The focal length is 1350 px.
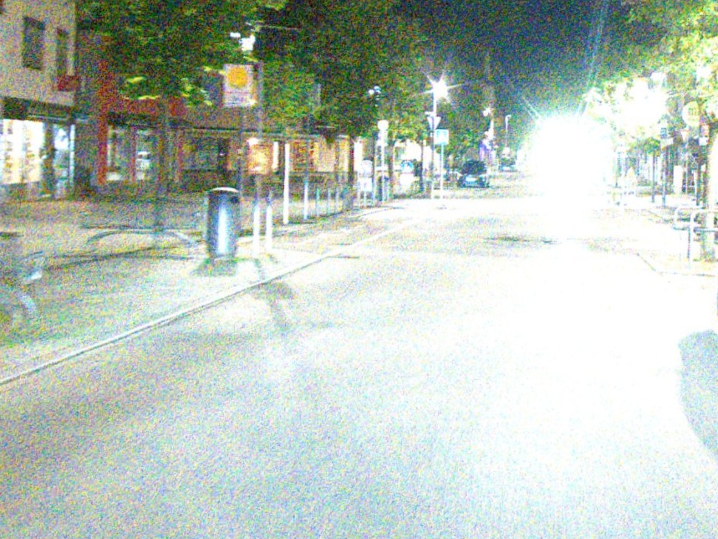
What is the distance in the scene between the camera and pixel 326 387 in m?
9.55

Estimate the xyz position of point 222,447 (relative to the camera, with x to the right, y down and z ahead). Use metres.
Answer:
(-0.73, 0.91, 7.55)

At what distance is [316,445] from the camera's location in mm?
7634

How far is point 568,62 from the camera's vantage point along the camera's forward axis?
7262cm

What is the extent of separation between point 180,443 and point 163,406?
3.77 feet

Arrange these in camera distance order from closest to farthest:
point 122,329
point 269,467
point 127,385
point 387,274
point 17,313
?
point 269,467, point 127,385, point 122,329, point 17,313, point 387,274

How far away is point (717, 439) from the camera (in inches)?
300

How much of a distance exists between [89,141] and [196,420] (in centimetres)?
4689

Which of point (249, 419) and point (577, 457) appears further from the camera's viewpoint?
point (249, 419)

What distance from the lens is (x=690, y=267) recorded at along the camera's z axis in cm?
2034

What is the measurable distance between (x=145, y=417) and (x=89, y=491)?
6.18 ft

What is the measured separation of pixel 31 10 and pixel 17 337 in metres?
34.0

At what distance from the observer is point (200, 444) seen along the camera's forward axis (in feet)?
25.2

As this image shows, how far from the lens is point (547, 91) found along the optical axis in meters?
72.7

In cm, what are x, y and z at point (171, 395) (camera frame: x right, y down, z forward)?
(-123, 79, 925)

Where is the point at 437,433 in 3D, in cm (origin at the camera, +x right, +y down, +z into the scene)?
(46, 90, 783)

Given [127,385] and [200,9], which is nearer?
[127,385]

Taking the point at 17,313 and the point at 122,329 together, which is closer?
the point at 122,329

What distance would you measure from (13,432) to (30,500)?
172cm

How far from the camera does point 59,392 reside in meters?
9.38

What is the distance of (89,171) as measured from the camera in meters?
54.0

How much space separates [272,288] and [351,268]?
327 centimetres

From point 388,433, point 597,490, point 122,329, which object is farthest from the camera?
point 122,329
